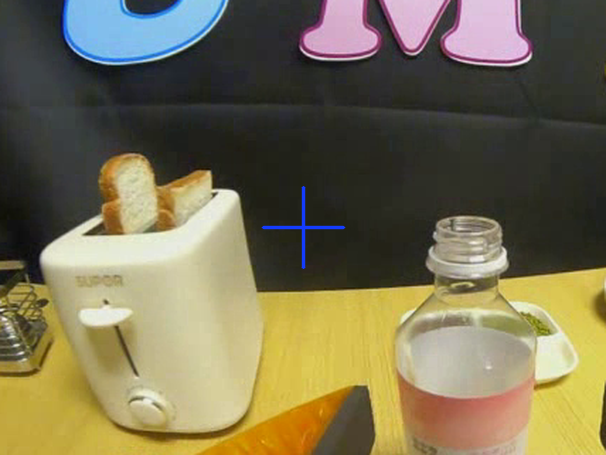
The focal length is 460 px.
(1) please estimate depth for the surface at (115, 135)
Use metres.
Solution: 0.573
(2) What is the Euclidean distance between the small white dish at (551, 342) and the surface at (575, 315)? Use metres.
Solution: 0.080
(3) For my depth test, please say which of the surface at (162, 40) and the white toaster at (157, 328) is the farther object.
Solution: surface at (162, 40)
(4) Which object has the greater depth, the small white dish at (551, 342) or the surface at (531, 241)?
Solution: surface at (531, 241)
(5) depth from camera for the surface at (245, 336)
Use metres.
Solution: 0.343
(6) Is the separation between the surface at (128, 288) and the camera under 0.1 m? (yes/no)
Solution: no
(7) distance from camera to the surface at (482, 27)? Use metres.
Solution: 0.549
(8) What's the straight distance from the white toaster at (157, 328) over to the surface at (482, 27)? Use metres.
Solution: 0.575
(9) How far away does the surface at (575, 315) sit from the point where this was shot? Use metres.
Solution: 0.418
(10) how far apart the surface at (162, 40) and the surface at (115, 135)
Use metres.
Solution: 0.146
